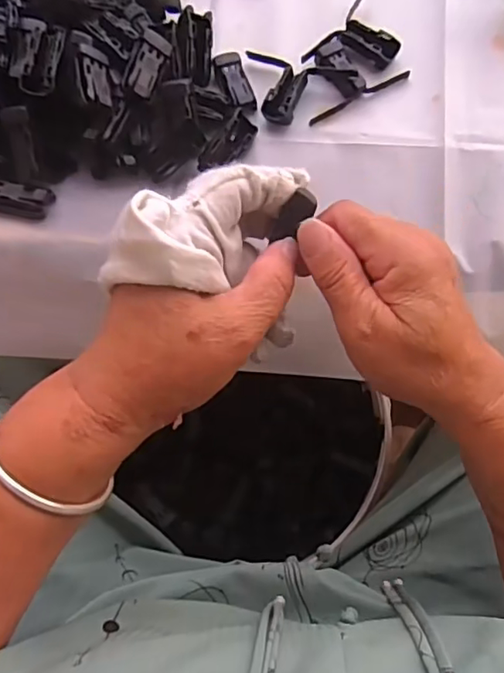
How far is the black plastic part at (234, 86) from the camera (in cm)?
38.2
